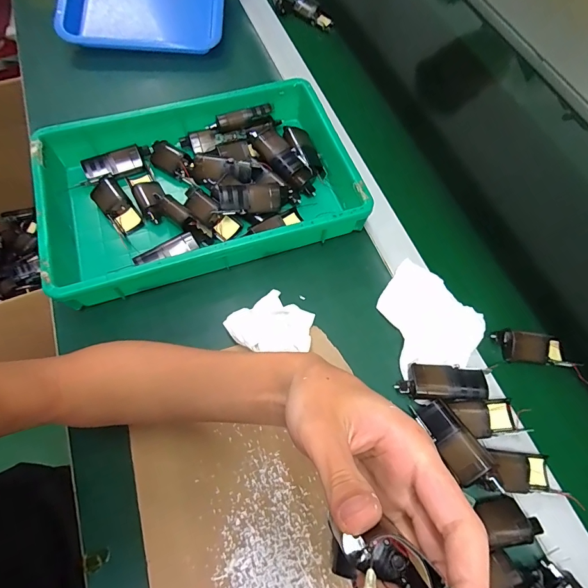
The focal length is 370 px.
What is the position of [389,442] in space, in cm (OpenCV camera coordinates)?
(4.7, 7.3, 18.4)

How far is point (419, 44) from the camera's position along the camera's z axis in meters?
1.281

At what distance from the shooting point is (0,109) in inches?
30.99

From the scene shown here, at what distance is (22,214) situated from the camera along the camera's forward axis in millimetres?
997

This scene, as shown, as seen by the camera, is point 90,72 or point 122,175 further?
point 90,72

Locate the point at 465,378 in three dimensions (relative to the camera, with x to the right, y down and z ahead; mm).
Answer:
(182, 90, 397)

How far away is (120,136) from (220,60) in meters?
0.255

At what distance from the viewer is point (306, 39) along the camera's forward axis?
28.40 inches

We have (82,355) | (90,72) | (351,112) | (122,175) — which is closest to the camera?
(82,355)

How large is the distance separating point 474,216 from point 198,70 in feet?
2.689

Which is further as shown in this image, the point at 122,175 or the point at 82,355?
the point at 122,175

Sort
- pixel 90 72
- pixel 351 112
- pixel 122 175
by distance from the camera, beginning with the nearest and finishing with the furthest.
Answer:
pixel 122 175
pixel 90 72
pixel 351 112

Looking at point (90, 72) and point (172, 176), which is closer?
point (172, 176)

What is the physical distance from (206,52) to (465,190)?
0.766m

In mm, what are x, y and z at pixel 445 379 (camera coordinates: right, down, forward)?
(162, 91, 398)

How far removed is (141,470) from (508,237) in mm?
1193

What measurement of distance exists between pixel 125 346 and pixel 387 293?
0.965ft

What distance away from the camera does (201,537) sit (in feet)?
1.116

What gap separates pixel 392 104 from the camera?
0.903 metres

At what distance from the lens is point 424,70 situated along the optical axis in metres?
1.328

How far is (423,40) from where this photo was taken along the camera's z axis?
125.5cm

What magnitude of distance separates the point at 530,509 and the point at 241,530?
27.9 cm

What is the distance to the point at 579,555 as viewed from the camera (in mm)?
347
